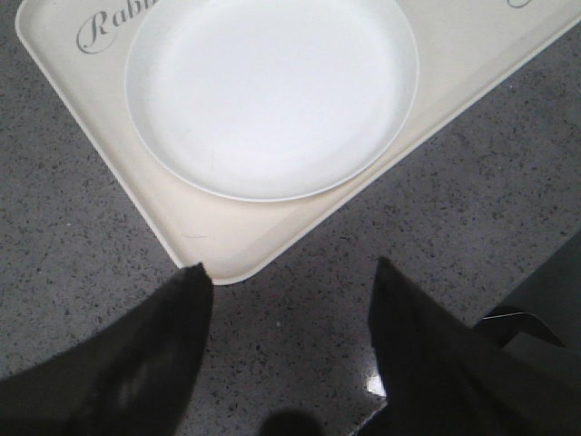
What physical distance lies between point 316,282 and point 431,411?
0.171 m

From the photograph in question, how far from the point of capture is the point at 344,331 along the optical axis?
0.802 feet

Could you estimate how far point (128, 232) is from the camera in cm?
27.4

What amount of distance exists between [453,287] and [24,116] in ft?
0.979

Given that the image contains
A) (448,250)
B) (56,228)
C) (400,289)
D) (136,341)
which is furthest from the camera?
(56,228)

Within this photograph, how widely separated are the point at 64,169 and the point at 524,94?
300mm

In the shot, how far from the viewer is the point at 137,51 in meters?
0.297

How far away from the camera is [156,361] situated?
0.282ft

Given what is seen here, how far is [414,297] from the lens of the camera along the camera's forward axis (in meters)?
0.098

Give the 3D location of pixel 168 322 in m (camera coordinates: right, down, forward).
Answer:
(-0.025, 0.026, 0.092)

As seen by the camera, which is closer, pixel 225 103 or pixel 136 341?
pixel 136 341

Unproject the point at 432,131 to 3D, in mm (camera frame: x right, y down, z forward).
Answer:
(88, -41, 278)

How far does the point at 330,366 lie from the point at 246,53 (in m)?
0.209

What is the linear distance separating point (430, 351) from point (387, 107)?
220 mm

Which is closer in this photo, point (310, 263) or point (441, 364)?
point (441, 364)

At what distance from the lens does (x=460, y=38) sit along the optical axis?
302 mm

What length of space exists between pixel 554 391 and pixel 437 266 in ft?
0.627

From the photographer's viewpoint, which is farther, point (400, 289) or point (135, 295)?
point (135, 295)

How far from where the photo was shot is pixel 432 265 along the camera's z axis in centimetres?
25.3

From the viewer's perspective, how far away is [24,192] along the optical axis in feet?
0.944

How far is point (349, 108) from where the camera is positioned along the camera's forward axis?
0.288 m

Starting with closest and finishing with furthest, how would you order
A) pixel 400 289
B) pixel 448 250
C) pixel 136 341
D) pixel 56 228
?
pixel 136 341 → pixel 400 289 → pixel 448 250 → pixel 56 228

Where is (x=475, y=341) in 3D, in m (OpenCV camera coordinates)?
(0.034, 0.026, 0.082)
